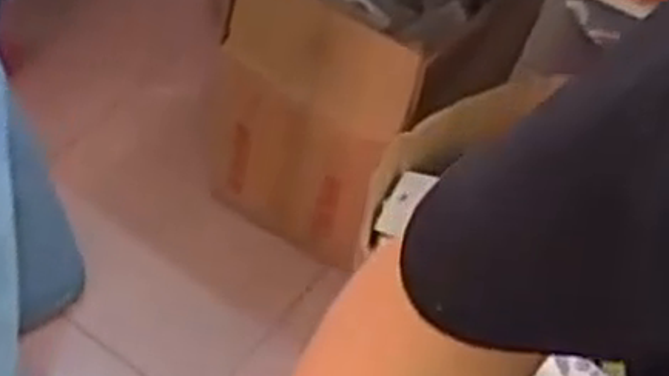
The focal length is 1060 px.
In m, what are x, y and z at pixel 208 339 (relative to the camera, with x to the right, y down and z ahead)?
(-0.197, 0.237, 1.671)

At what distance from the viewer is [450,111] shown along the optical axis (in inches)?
50.75

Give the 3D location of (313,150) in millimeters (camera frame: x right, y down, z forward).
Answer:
(-32, -57, 1606)

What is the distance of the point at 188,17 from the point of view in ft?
6.42

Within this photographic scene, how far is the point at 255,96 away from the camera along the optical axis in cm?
157.1

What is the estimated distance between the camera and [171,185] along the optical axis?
71.09 inches

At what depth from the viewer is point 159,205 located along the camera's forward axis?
1.78 meters

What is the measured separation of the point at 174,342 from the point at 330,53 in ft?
1.71

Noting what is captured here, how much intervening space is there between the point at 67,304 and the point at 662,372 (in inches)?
53.44

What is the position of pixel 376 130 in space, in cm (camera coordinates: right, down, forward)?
(5.7, -8.2, 152.1)

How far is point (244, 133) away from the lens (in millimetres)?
1630

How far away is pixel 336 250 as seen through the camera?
5.643 ft

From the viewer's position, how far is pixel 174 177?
1813 mm

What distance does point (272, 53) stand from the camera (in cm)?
149.7
